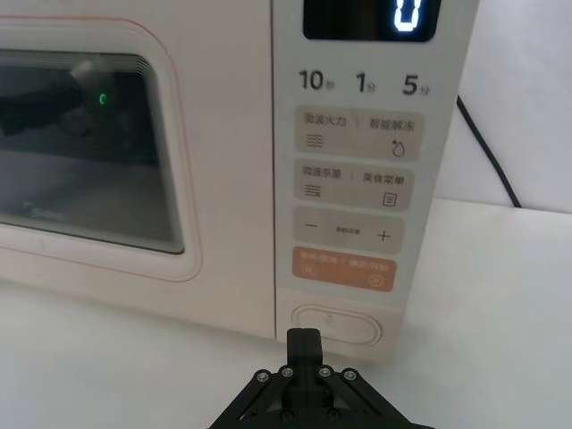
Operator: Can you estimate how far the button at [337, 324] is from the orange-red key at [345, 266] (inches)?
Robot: 1.9
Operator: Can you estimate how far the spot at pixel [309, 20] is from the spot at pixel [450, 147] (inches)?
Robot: 14.5
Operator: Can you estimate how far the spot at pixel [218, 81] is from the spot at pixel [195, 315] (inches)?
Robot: 6.9
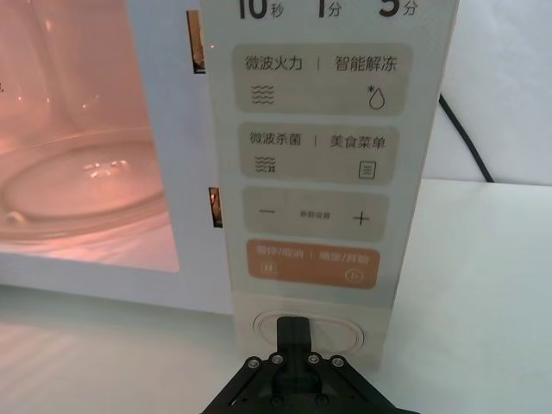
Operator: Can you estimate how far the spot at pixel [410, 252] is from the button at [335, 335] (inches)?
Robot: 6.4
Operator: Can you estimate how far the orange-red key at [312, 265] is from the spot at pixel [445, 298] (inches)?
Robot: 6.3
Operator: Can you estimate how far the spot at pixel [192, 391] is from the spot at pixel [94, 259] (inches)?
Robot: 4.3
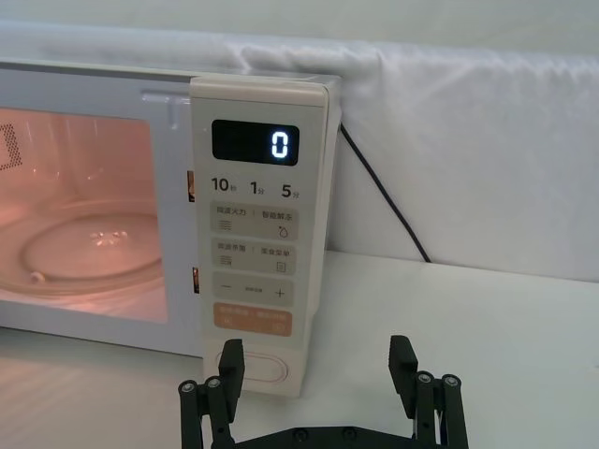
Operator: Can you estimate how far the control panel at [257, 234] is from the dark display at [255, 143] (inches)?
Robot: 2.4
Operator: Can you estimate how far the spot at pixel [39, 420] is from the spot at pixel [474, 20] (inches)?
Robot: 27.1
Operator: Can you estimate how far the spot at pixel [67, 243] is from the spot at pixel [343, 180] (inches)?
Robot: 14.5
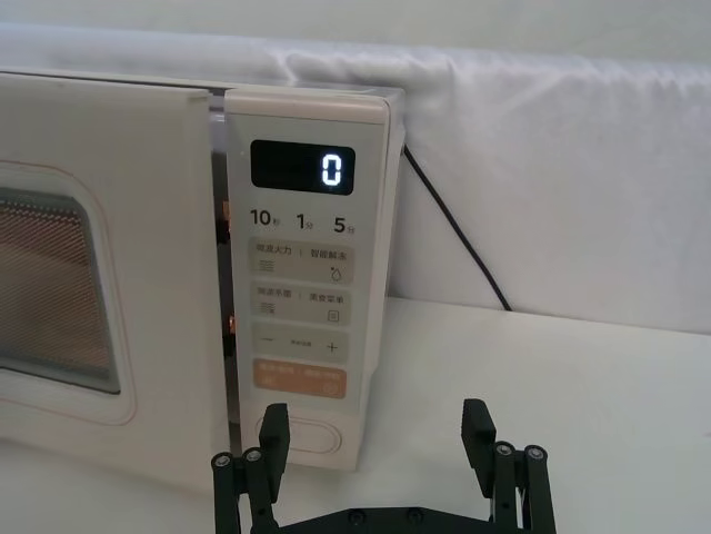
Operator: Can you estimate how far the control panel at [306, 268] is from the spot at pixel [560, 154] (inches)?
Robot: 14.4
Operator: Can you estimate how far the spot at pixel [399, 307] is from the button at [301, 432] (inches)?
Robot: 11.4
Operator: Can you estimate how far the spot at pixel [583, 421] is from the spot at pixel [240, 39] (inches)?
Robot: 20.8
